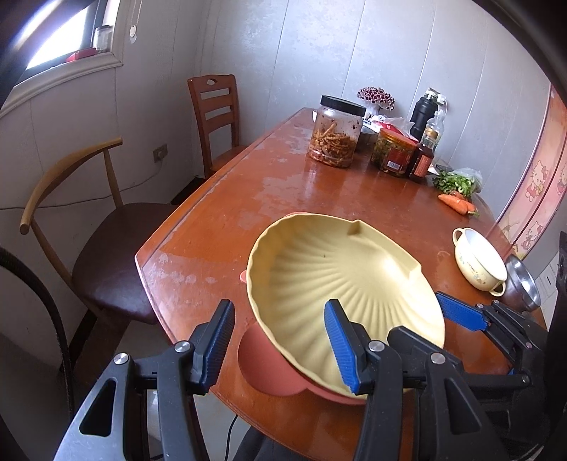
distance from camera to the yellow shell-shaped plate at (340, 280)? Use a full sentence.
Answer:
Along the camera's viewing axis, the yellow shell-shaped plate at (340, 280) is 6.5 inches out.
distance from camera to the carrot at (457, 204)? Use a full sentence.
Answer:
Along the camera's viewing axis, the carrot at (457, 204) is 16.0 inches out.
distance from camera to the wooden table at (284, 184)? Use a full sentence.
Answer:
Along the camera's viewing axis, the wooden table at (284, 184) is 12.9 inches out.
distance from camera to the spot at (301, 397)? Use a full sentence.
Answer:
Along the camera's viewing axis, the spot at (301, 397) is 5.1 inches out.
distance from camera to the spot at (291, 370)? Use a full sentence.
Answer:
Along the camera's viewing axis, the spot at (291, 370) is 4.1 inches out.
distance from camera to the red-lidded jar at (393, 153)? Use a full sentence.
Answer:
Along the camera's viewing axis, the red-lidded jar at (393, 153) is 16.8 inches out.
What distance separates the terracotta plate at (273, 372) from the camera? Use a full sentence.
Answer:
The terracotta plate at (273, 372) sits 4.0 inches from the camera.
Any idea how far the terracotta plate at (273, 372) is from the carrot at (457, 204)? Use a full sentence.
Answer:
The distance separating the terracotta plate at (273, 372) and the carrot at (457, 204) is roughly 22.4 inches.
